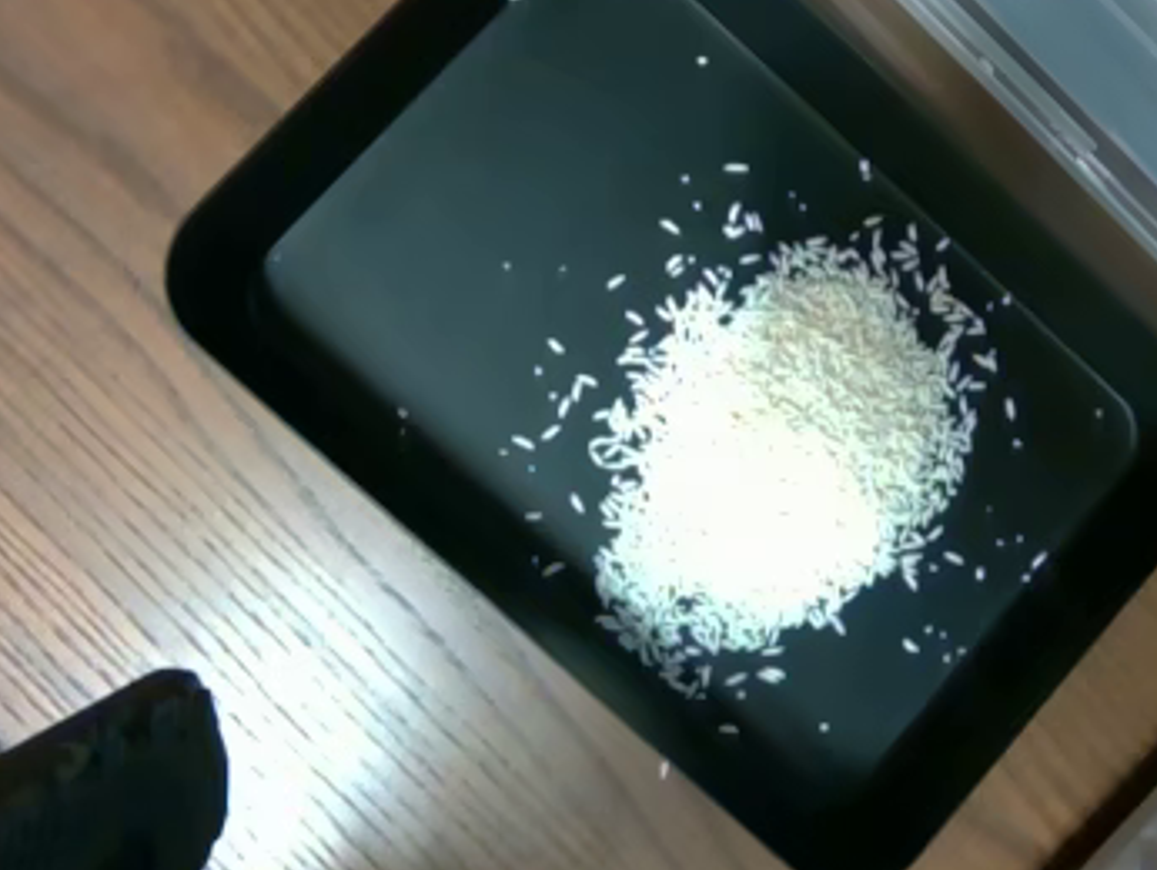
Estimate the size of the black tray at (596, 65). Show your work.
True size ~ 29.4 cm
Opposite edges: (361, 45), (1064, 674)
Apparent size = sqrt((1064 - 361)**2 + (674 - 45)**2) = 943 px
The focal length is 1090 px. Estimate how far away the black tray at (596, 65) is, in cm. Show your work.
Distance = focal length * true size / apparent size = 1090 * 29.4 / 943 = 34.0 cm
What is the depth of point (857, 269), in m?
0.353
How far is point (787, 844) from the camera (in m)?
0.339
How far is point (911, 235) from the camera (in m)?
0.356
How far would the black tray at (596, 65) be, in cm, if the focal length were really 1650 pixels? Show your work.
Distance = focal length * true size / apparent size = 1650 * 29.4 / 943 = 51.4 cm
